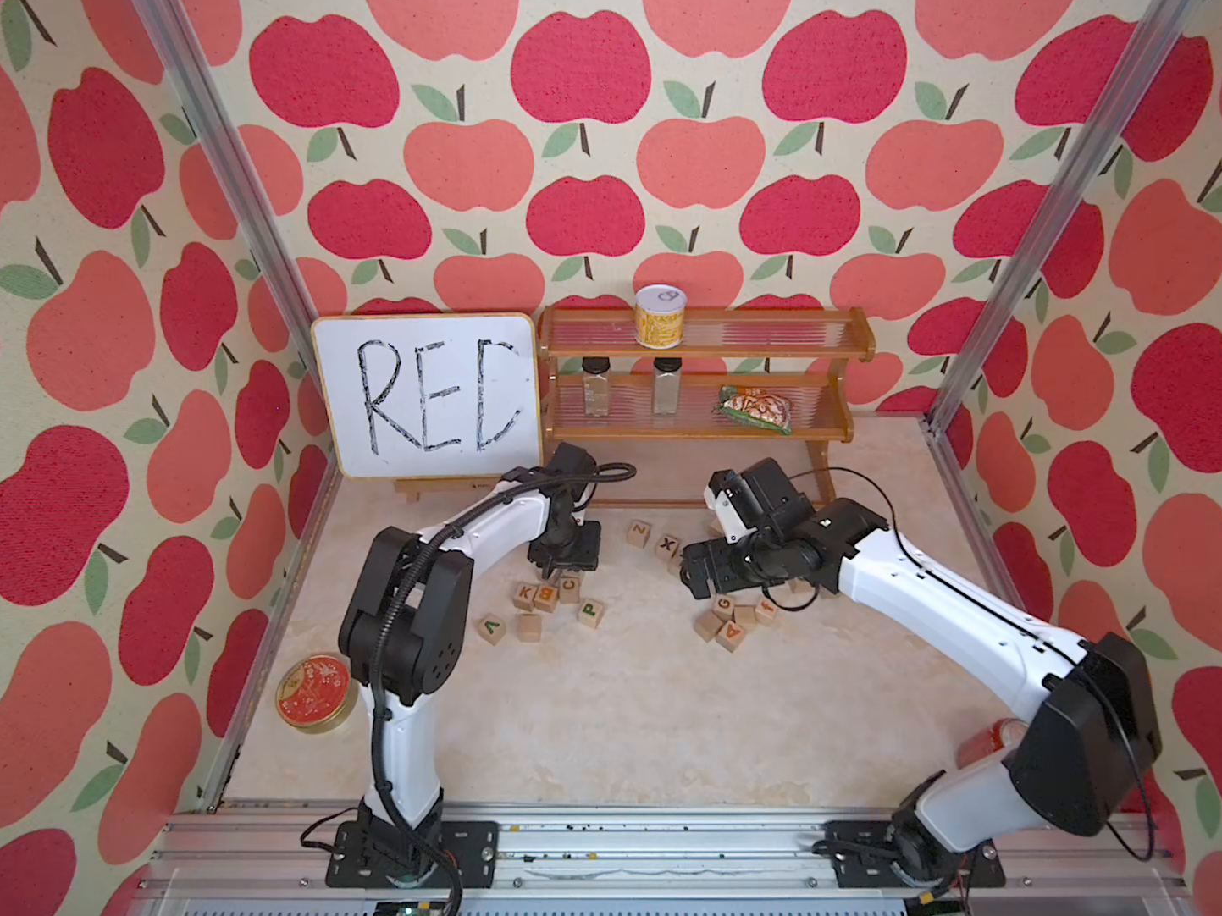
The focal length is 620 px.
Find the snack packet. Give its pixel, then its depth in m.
(773, 409), 0.954 m
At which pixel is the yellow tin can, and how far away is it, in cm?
(660, 312), 87.7 cm
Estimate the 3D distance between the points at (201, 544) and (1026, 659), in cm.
93.7
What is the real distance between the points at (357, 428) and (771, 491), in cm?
70.7
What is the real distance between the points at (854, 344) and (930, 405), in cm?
40.2
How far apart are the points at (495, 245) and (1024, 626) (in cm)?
87.5
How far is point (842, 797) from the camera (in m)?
0.80
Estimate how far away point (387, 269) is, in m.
1.03
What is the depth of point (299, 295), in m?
1.04
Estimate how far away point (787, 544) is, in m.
0.60
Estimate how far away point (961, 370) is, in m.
1.15
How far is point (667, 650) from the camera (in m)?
0.93
